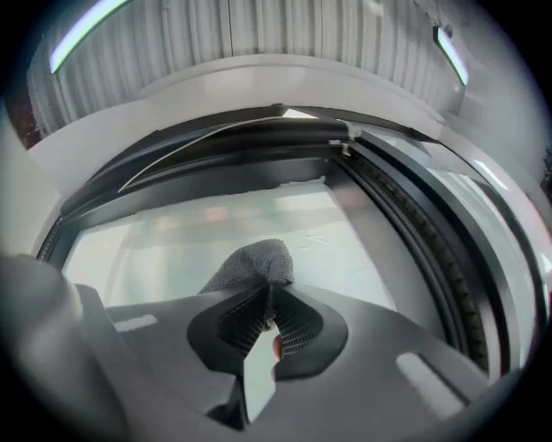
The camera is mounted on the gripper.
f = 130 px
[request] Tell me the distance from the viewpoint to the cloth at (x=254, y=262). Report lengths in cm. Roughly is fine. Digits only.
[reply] 11
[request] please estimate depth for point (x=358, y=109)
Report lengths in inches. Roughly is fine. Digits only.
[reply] 33
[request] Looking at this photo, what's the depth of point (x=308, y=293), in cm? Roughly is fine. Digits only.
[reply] 8
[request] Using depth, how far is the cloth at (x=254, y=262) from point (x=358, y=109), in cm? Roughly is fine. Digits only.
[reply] 146
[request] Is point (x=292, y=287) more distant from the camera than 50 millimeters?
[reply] yes
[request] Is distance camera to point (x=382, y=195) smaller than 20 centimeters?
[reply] yes
